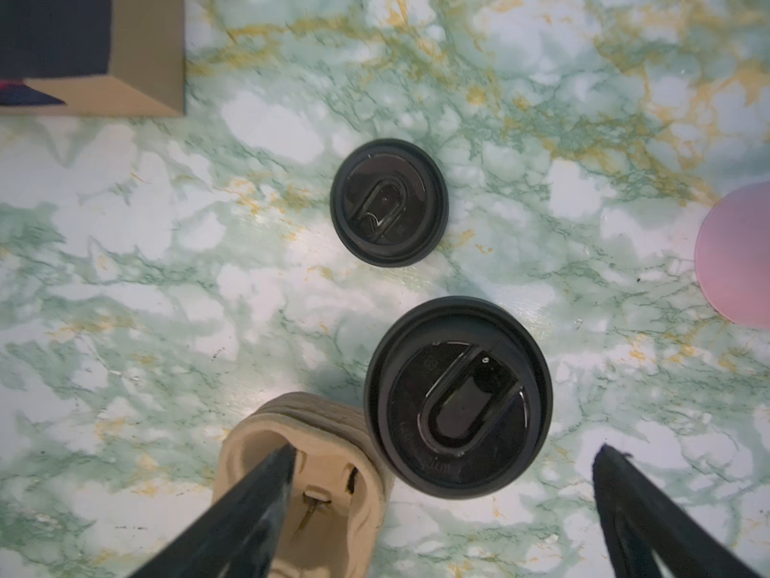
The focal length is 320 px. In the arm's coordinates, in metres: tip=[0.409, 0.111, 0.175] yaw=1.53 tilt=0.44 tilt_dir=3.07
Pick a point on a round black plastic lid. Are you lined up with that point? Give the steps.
Round black plastic lid: pixel (458, 395)
Spot straight below the gripper: (433, 409)
Gap right in the image ≈ 0.010 m
Gap up in the image ≈ 0.006 m
Image right, in the arm's axes = (cos(yaw), sin(yaw)) = (cos(1.53), sin(1.53)) = (0.041, 0.999)
Image up, in the arm's axes = (-sin(yaw), cos(yaw)) = (-0.999, 0.041)
Move = gap right × image right + gap up × image up = 0.010 × (0.041, 0.999) + 0.006 × (-0.999, 0.041) = (-0.006, 0.010) m
Goal = tip + move = (0.409, 0.111) + (-0.006, 0.010) = (0.403, 0.121) m
Distance to move = √((-0.006)² + 0.010²) = 0.012 m
Lined up (within 0.02 m)? 0.012 < 0.02, so yes
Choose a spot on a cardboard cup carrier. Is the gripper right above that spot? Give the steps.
Cardboard cup carrier: pixel (323, 425)
Spot straight below the gripper: (433, 409)
Gap right in the image ≈ -0.067 m
Gap up in the image ≈ -0.033 m
Image right, in the arm's axes = (cos(yaw), sin(yaw)) = (cos(1.53), sin(1.53)) = (0.041, 0.999)
Image up, in the arm's axes = (-sin(yaw), cos(yaw)) = (-0.999, 0.041)
Move = gap right × image right + gap up × image up = -0.067 × (0.041, 0.999) + (-0.033) × (-0.999, 0.041) = (0.030, -0.068) m
Goal = tip + move = (0.409, 0.111) + (0.030, -0.068) = (0.439, 0.043) m
Distance to move = √(0.030² + (-0.068)²) = 0.074 m
Lined up (within 0.02 m)? 0.074 ≥ 0.02, so no
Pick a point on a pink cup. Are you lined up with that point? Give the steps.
Pink cup: pixel (733, 250)
Spot straight below the gripper: (433, 409)
Gap right in the image ≈ 0.206 m
Gap up in the image ≈ 0.070 m
Image right, in the arm's axes = (cos(yaw), sin(yaw)) = (cos(1.53), sin(1.53)) = (0.041, 0.999)
Image up, in the arm's axes = (-sin(yaw), cos(yaw)) = (-0.999, 0.041)
Move = gap right × image right + gap up × image up = 0.206 × (0.041, 0.999) + 0.070 × (-0.999, 0.041) = (-0.061, 0.209) m
Goal = tip + move = (0.409, 0.111) + (-0.061, 0.209) = (0.348, 0.320) m
Distance to move = √((-0.061)² + 0.209²) = 0.218 m
Lined up (within 0.02 m)? 0.218 ≥ 0.02, so no
